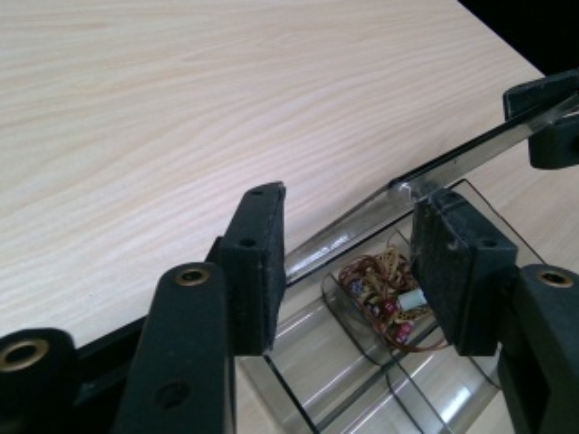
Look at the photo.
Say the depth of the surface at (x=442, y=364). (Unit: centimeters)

23.1 centimeters.

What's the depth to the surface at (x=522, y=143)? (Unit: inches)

15.0 inches.

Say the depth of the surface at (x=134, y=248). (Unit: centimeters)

22.9 centimeters.

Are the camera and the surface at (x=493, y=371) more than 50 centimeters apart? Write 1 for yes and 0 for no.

0

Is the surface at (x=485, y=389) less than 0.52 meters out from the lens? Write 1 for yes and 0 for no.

1

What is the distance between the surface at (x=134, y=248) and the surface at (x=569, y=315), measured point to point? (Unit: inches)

8.5 inches.

